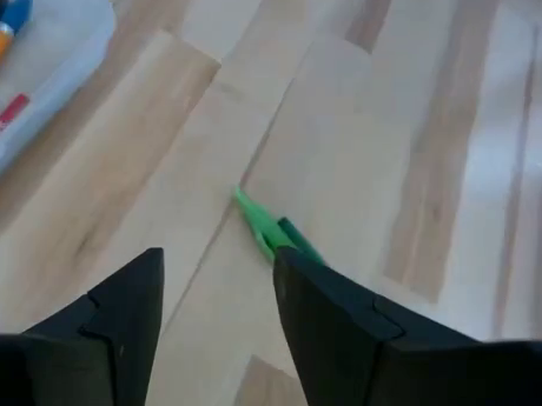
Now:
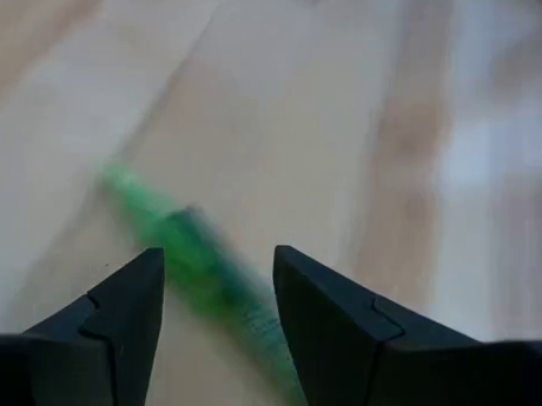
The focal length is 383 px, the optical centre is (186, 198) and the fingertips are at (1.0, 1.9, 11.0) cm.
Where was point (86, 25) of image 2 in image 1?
[212, 88]
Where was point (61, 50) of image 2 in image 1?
[198, 109]
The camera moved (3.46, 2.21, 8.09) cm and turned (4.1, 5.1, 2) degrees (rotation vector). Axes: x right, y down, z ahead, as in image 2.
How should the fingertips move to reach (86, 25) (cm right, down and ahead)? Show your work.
Match in image 1: (212, 88)
Lens distortion: small
Corrected for the turn = (212, 88) rotated by (-4.1, -5.1, -2) degrees = (174, 117)
Shift in y = 117 - 25 = 92 px
Pixels from centre = 117 - 198 = -81 px
Depth = (focal length × move down - pixels from centre × move ahead) / shift = (383 × 2.21 - (-81) × 8.09) / 92 = (846.43 - (-655.29)) / 92 = 1501.72 / 92 = 16.3 cm
Right of the camera = (x - centre x) × depth / focal length = (86 - 186) × 16.3 / 383 = -4.3 cm
Down from the camera = (y - centre y) × depth / focal length = (25 - 198) × 16.3 / 383 = -7.4 cm
From the fingertips = (right, down, depth) - fingertips = (-4.3, -7.4, 16.3) - (1.0, 1.9, 11.0) = (-5.3, -9.3, 5.3) cm
If I closed now, would that point be between the fingertips? no
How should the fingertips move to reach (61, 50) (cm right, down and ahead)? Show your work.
Match in image 1: (198, 109)
Lens distortion: small
Corrected for the turn = (198, 109) rotated by (-4.1, -5.1, -2) degrees = (161, 138)
Shift in x = 161 - 61 = 100 px
Pixels from centre = 161 - 186 = -25 px
Depth = (focal length × move right - pixels from centre × move ahead) / shift = (383 × 3.46 - (-25) × 8.09) / 100 = (1325.18 - (-202.25)) / 100 = 1527.43 / 100 = 15.3 cm
Right of the camera = (x - centre x) × depth / focal length = (61 - 186) × 15.3 / 383 = -5.0 cm
Down from the camera = (y - centre y) × depth / focal length = (50 - 198) × 15.3 / 383 = -5.9 cm
From the fingertips = (right, down, depth) - fingertips = (-5.0, -5.9, 15.3) - (1.0, 1.9, 11.0) = (-6.0, -7.8, 4.3) cm
If I closed now, would that point be between the fingertips? no
